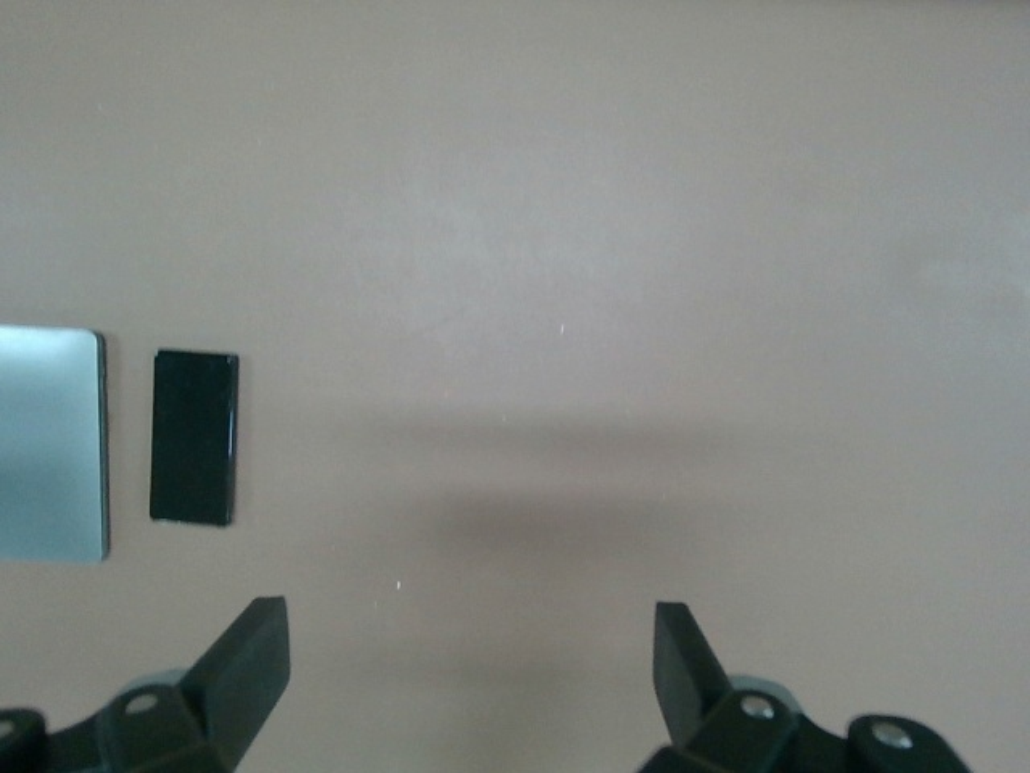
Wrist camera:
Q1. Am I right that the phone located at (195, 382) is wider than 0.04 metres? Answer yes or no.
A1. Yes

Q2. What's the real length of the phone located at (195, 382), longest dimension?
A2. 0.155 metres

